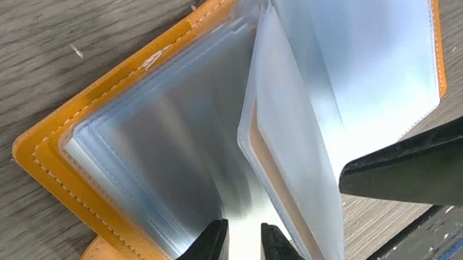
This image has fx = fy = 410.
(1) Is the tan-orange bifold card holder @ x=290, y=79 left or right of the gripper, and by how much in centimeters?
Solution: 1.6 to the right
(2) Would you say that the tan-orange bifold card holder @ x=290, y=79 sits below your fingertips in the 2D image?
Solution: no
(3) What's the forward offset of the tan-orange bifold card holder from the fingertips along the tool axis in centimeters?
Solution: 2.4
